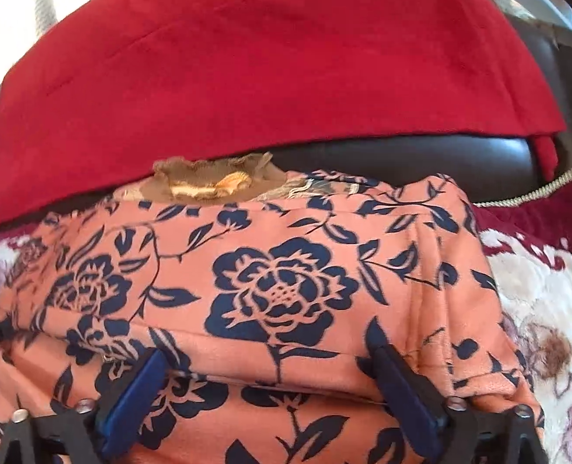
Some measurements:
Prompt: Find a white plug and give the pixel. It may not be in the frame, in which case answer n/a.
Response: n/a

Prompt: Does the dark leather backrest at 393,157 fall at a range of less than 18 cm from the camera? It may not be in the frame, in which case answer n/a.
Response: no

